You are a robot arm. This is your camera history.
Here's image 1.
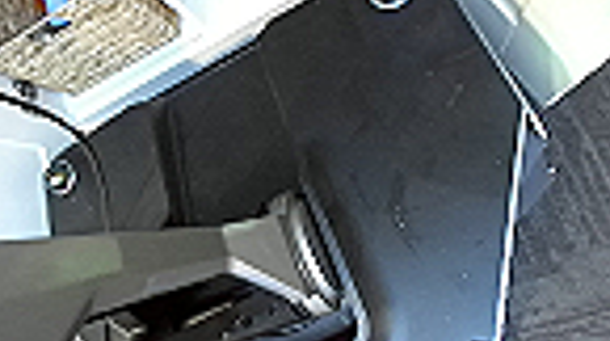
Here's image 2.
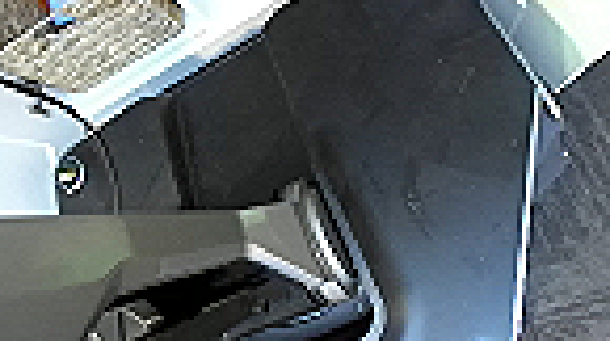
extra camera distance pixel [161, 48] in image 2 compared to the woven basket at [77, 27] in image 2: 0.13 m.
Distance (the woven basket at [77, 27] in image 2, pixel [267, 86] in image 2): 0.39 m.
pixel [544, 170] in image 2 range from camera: 0.39 m.
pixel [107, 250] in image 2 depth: 0.14 m.
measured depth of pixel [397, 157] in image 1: 0.40 m.
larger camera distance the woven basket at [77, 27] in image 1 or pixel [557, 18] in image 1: The woven basket at [77, 27] in image 1.
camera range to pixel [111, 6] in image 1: 0.61 m.
